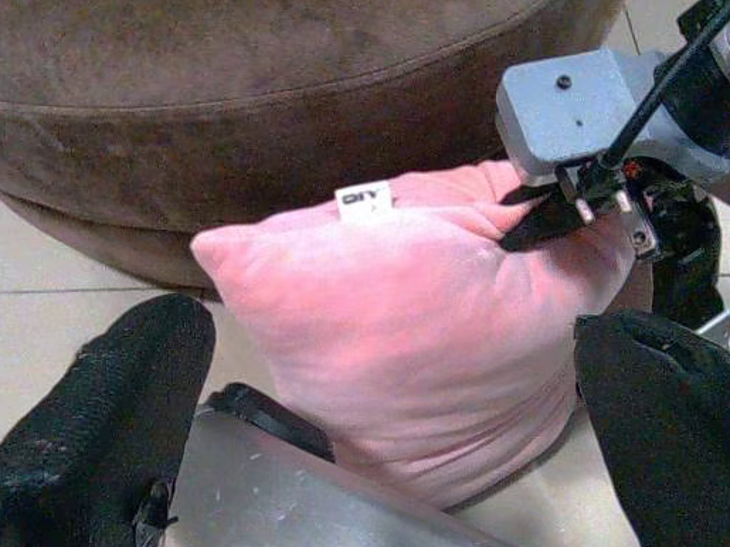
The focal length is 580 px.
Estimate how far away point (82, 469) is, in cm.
6.0
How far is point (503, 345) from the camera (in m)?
0.35
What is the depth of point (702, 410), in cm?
7.0
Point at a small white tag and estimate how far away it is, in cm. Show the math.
Location: (363, 197)
Opposite edges: (339, 206), (390, 196)
Span in pixels = √((390 − 339)² + (206 − 196)²) = 52 px
Actual span ≈ 2.9 cm
Depth = focal length × actual span / span in pixels = 580 × 2.9 / 52 = 32.3 cm
